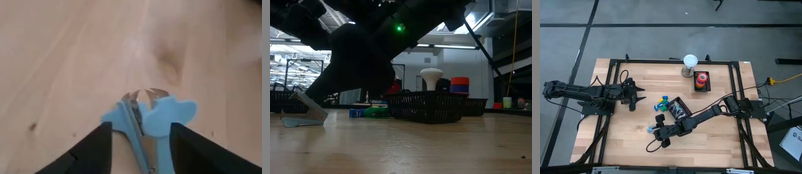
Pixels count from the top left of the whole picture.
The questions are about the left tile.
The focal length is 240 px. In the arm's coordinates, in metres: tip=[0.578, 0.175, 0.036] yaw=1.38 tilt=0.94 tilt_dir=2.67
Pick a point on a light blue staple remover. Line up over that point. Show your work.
Light blue staple remover: at (149, 124)
Going straight down, the gripper lands at: (113, 157)
Error right in the image ≈ 0.016 m
Error up in the image ≈ 0.016 m
Image right, in the arm's axes = (cos(yaw), sin(yaw)) = (cos(1.38), sin(1.38)) = (0.190, 0.982)
Image up, in the arm's axes = (-sin(yaw), cos(yaw)) = (-0.982, 0.190)
Move = error right × image right + error up × image up = 0.016 × (0.190, 0.982) + 0.016 × (-0.982, 0.190) = (-0.013, 0.019) m
Target = tip + move = (0.578, 0.175) + (-0.013, 0.019) = (0.565, 0.194) m
Distance to move = √((-0.013)² + 0.019²) = 0.023 m
Lined up before the move (within 0.02 m)? 0.023 ≥ 0.02, so no
